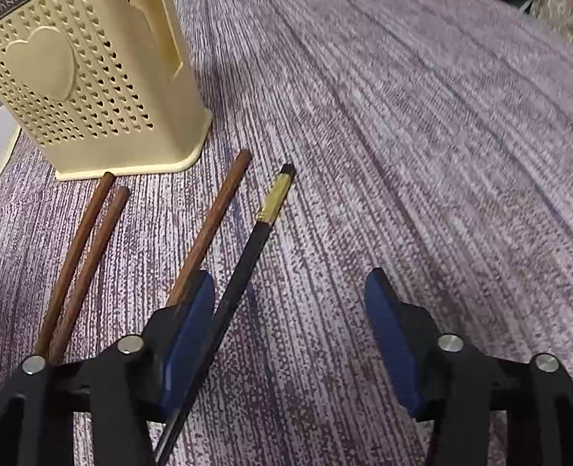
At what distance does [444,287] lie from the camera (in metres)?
0.143

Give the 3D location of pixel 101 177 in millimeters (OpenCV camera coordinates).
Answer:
(-134, -37, 223)

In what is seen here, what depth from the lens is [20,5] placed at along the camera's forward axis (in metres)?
0.108

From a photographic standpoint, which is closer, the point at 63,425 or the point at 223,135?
the point at 63,425

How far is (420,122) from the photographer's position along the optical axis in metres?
0.203

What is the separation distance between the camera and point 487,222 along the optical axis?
0.155 meters

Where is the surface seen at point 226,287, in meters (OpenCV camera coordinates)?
(-0.028, 0.026, 0.163)

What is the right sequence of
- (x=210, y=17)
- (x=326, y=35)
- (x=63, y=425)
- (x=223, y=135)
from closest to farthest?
1. (x=63, y=425)
2. (x=223, y=135)
3. (x=326, y=35)
4. (x=210, y=17)

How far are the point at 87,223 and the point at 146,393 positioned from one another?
0.166 metres

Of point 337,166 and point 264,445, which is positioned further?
point 337,166

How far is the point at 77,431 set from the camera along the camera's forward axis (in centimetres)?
12.7

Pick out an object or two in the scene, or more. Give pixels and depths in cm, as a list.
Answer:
- cream utensil holder (81,75): 15.3 cm
- black chopstick (255,239): 17.0 cm

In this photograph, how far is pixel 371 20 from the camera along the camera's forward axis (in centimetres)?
29.5

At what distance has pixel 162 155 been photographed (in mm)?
206

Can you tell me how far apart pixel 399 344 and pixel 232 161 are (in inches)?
6.26

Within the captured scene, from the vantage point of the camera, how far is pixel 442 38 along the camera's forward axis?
0.854ft

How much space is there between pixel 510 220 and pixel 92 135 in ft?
0.825
